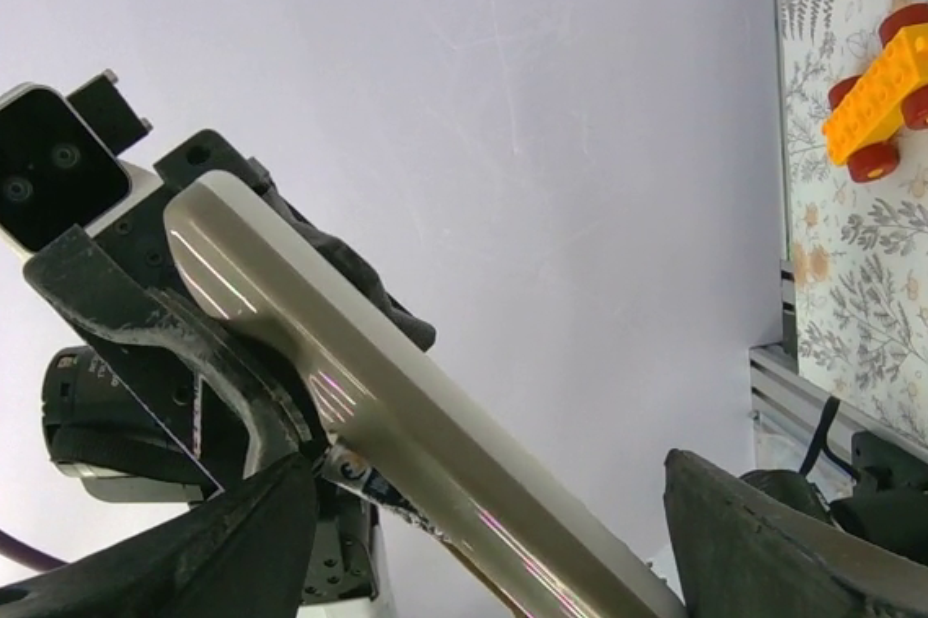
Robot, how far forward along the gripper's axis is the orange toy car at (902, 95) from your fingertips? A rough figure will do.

0.28 m

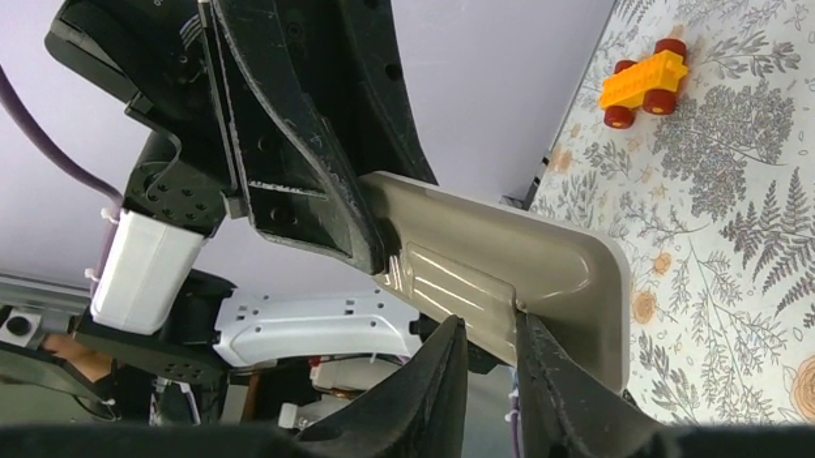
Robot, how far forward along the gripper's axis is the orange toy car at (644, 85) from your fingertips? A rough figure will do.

0.35 m

